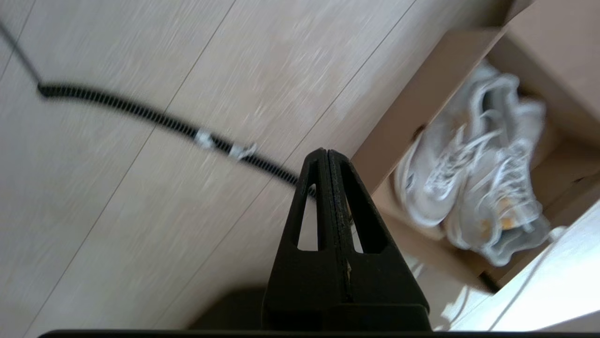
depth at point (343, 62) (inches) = 19
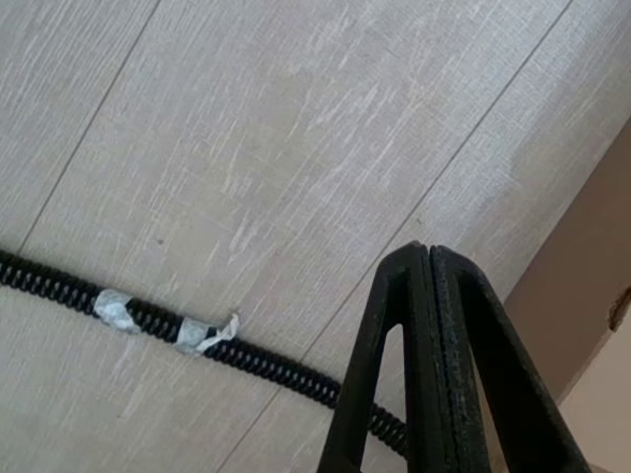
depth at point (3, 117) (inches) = 18
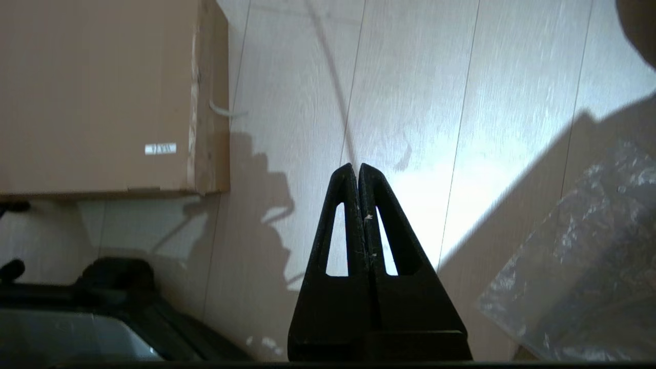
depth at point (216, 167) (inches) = 21
